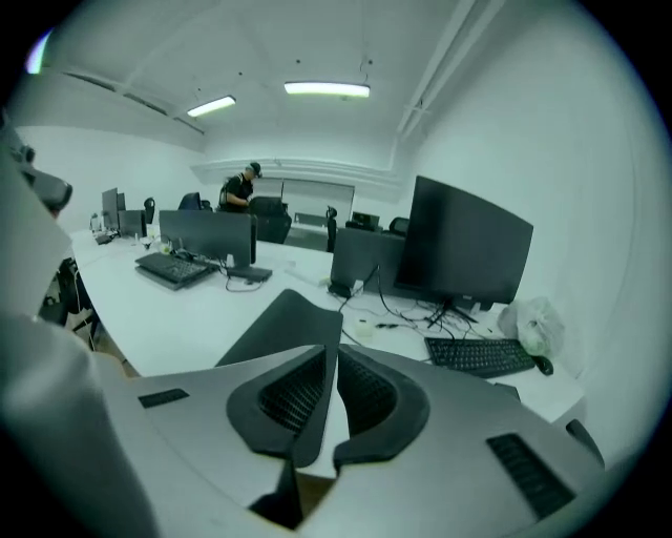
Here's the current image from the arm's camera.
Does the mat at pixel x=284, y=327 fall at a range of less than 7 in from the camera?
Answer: no
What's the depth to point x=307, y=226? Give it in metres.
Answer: roughly 3.530 m
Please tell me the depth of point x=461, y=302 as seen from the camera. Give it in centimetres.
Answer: roughly 60.6 cm
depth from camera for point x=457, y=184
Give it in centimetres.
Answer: roughly 130.2 cm
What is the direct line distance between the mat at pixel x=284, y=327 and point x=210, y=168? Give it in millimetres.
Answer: roughly 4939 mm
